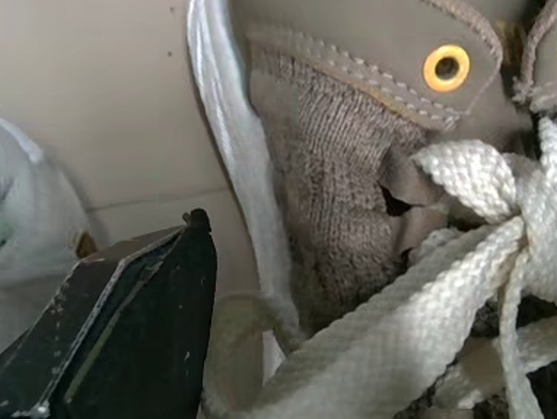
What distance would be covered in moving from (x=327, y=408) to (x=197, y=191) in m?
0.09

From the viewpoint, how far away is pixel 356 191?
0.350ft

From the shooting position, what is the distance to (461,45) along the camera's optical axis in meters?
0.10

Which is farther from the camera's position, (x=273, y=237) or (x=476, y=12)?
(x=273, y=237)

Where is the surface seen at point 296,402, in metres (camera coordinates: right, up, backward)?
(0.003, -0.027, -0.083)

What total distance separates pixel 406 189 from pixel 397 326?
0.03 m

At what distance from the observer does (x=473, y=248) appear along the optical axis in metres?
0.09

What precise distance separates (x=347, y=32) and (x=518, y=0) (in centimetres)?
3.5

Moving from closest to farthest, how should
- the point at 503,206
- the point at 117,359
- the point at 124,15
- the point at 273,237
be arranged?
the point at 117,359
the point at 503,206
the point at 273,237
the point at 124,15

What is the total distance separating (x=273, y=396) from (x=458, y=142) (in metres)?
0.05

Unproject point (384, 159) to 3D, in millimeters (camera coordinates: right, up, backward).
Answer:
(20, 10, -107)

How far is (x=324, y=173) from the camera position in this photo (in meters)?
0.11

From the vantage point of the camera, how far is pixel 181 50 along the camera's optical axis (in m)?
0.19

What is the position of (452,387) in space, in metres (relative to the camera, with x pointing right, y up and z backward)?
(0.030, -0.030, -0.096)

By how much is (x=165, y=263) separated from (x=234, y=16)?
0.232ft

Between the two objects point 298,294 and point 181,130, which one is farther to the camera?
point 181,130

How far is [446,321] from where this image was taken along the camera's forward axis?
0.09m

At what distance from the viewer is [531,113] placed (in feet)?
0.35

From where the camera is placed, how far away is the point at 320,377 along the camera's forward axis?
0.270 ft

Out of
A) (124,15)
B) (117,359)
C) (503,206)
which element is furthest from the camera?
(124,15)

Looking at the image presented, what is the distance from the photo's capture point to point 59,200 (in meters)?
0.11

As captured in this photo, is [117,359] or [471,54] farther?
[471,54]
